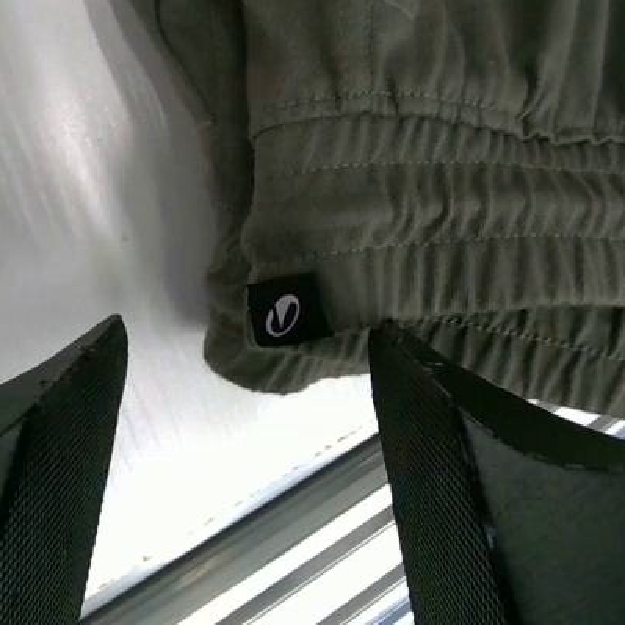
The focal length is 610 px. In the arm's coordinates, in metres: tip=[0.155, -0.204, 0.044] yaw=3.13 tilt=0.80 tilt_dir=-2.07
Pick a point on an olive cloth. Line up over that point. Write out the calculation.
Olive cloth: pixel (464, 83)
Where the gripper would land: (246, 322)
Gap right in the picture ≈ 0.057 m
Gap up in the picture ≈ 0.057 m
Picture right, in the arm's axes = (cos(yaw), sin(yaw)) = (cos(3.13), sin(3.13)) = (-1.000, 0.012)
Picture up, in the arm's axes = (-sin(yaw), cos(yaw)) = (-0.012, -1.000)
Move = gap right · picture right + gap up · picture up = 0.057 · (-1.000, 0.012) + 0.057 · (-0.012, -1.000) = (-0.058, -0.056) m
Goal = tip + move = (0.155, -0.204) + (-0.058, -0.056) = (0.097, -0.260) m
Distance to move = √((-0.058)² + (-0.056)²) = 0.081 m
Lined up already (within 0.02 m)? 0.081 ≥ 0.02, so no
